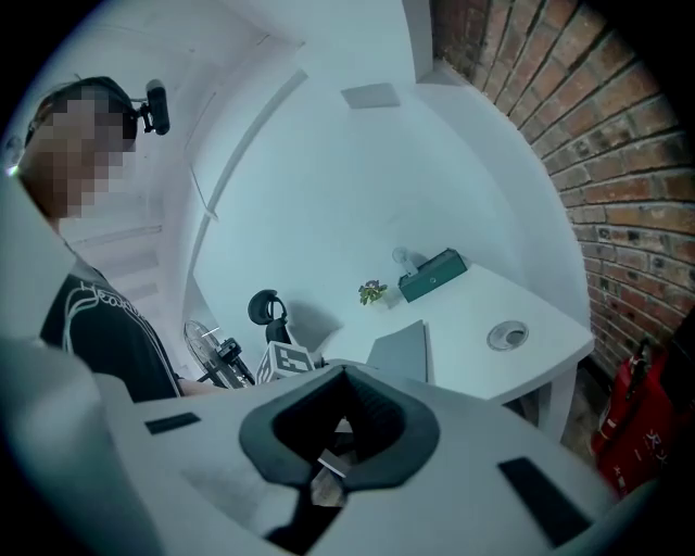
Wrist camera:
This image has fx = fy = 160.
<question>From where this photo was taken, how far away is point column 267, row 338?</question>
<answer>approx. 0.59m</answer>
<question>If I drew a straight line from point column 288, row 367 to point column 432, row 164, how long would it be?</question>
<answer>approx. 0.78m</answer>
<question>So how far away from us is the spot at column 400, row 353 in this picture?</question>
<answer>approx. 0.33m</answer>
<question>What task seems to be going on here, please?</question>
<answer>Unclear; perhaps recording a tabletop handling demonstration.</answer>
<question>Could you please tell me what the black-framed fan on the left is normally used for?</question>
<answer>It is normally used to move air and keep people cool.</answer>
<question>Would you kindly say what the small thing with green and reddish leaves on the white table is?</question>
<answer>It is a small plant, which may be real or artificial.</answer>
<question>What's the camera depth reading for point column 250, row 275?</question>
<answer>approx. 1.06m</answer>
